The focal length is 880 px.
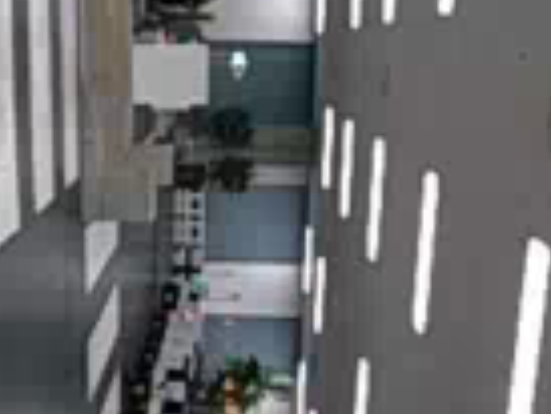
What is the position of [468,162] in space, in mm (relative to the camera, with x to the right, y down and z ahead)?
(1239, -275, 5848)

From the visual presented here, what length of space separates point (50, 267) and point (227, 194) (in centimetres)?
954.0

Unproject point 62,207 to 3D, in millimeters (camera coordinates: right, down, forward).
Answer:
(-1476, 5, 5933)

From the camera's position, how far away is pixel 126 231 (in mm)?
9616

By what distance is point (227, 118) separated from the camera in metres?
14.741

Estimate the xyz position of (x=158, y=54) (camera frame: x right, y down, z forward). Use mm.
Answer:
(-1182, -1505, 8779)

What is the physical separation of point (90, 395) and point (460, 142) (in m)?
3.574

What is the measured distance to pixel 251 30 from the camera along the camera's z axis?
1456.4 cm

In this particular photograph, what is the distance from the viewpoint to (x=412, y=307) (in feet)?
23.355

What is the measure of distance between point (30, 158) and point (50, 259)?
2.816ft

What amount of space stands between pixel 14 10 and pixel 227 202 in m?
10.508

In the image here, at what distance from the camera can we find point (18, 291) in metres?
4.630

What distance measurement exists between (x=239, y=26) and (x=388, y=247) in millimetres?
7272

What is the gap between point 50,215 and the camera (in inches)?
217.39

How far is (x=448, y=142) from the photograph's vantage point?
252.93 inches

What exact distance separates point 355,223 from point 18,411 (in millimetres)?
6131

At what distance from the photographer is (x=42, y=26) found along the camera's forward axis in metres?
5.220

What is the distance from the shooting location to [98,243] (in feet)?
24.289
